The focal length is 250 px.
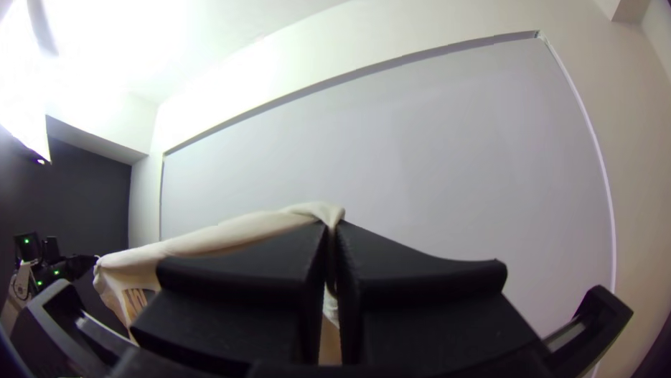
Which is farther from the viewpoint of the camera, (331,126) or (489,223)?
(331,126)

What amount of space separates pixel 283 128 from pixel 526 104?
89.7cm

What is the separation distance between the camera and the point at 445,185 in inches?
26.35

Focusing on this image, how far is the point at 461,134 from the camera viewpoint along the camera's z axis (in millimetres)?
671

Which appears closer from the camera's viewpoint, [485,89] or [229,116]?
[485,89]

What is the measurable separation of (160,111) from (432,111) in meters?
1.845

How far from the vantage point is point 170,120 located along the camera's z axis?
1.352 m

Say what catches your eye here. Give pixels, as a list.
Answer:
- shirt [226, 235]

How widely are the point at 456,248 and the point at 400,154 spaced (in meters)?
0.333

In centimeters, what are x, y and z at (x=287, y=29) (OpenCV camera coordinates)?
(-24.8, -80.6, 104.8)

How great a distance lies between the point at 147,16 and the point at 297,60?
1030 millimetres

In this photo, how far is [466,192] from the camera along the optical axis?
0.641 metres

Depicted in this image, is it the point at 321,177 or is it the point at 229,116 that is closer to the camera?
the point at 321,177

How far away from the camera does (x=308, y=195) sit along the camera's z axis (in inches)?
32.80

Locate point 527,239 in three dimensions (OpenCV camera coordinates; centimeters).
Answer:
(54.1, 16.3, 53.6)

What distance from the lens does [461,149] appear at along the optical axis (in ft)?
2.181

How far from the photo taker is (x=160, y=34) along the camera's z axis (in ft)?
3.213

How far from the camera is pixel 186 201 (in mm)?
1103
